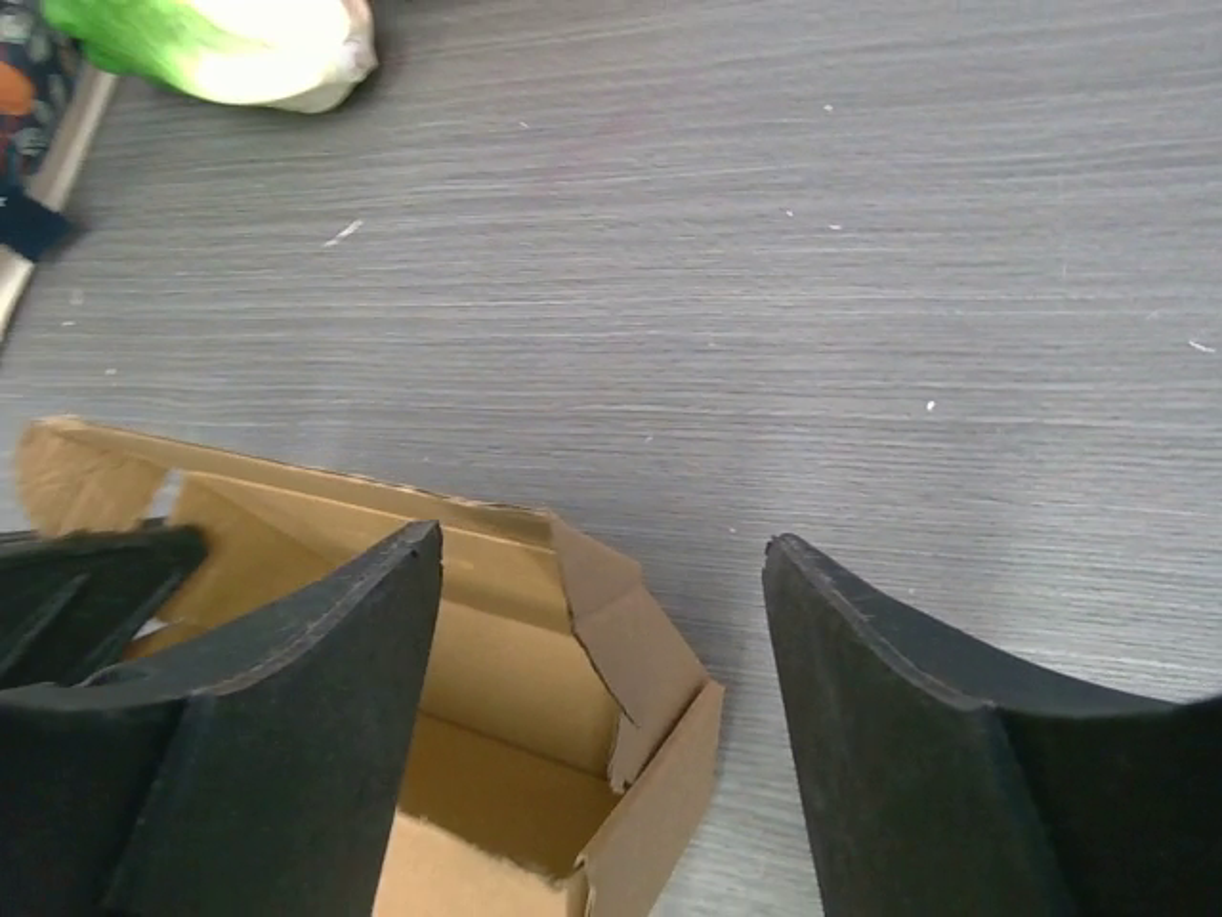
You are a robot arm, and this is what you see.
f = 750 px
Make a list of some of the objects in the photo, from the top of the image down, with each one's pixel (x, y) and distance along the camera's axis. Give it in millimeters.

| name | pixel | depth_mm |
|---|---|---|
| green and white vegetable | [304, 56] | 378 |
| black plastic object | [71, 606] | 226 |

